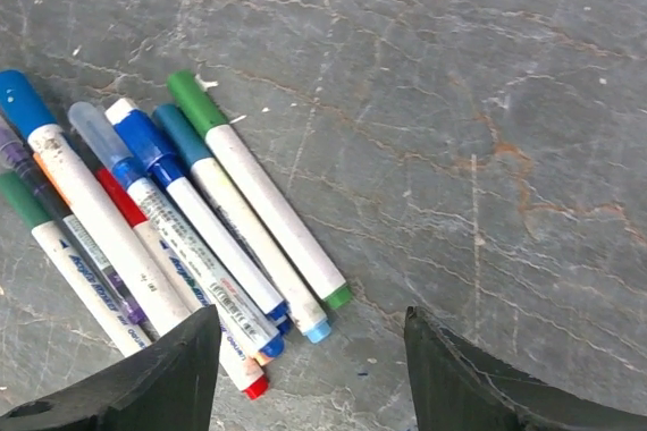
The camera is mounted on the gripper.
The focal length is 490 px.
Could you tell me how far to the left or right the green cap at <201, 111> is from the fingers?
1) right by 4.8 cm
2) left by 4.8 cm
2
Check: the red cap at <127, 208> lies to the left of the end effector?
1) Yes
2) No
1
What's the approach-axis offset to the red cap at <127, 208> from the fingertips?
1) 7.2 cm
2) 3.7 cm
1
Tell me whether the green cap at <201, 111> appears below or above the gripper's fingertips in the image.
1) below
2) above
2
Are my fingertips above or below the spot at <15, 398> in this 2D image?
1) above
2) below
1
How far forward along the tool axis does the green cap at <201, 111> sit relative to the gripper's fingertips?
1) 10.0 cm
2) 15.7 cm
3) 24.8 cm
1
